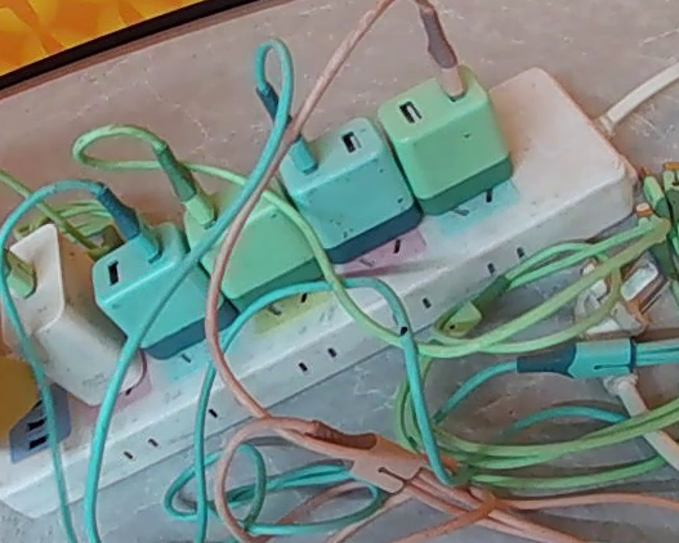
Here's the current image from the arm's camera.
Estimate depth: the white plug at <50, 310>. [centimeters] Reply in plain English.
Looking through the camera, the white plug at <50, 310> is about 31.9 centimeters away.

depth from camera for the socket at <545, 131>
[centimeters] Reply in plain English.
The socket at <545, 131> is at a depth of 34.7 centimeters.

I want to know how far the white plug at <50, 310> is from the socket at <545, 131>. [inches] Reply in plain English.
The distance of the white plug at <50, 310> from the socket at <545, 131> is about 8.3 inches.

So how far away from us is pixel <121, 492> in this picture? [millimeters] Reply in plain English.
From where the picture was taken, pixel <121, 492> is about 361 millimeters away.

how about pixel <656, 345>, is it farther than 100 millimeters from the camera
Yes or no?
Yes

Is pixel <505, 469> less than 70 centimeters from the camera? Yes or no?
Yes

